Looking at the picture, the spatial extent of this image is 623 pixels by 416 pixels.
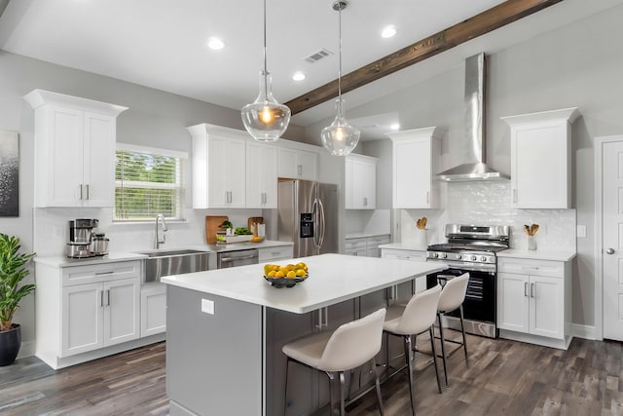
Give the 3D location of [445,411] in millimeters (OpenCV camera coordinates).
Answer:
(922, 1402, 2721)

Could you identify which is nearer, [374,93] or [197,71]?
[197,71]

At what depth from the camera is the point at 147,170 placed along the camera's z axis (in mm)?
4711

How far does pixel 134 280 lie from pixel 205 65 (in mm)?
2414

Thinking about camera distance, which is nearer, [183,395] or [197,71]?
[183,395]

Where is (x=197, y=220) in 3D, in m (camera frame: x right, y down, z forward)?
(-1.49, 0.16, 5.14)

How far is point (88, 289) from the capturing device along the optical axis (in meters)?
3.54

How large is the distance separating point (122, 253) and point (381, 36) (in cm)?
362

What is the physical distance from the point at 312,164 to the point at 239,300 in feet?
15.0

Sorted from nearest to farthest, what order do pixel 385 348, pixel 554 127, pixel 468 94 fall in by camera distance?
pixel 385 348 → pixel 554 127 → pixel 468 94

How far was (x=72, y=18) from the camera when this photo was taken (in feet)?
10.9

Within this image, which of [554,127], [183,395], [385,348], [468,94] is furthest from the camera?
[468,94]

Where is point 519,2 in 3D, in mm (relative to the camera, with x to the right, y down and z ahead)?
(2093, -2068, 3977)

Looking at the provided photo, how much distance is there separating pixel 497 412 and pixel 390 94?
4.46 metres

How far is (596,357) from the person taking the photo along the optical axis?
376 centimetres

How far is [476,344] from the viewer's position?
13.5 ft

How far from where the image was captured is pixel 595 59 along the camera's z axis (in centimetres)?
430

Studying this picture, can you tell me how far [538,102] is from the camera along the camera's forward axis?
15.2 ft

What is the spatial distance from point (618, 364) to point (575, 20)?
359 centimetres

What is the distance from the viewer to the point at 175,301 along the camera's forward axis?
2.67 meters

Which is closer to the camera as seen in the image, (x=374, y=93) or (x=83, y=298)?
(x=83, y=298)

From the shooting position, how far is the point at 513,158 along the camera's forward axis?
14.6ft

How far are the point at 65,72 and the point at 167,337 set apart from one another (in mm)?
3012
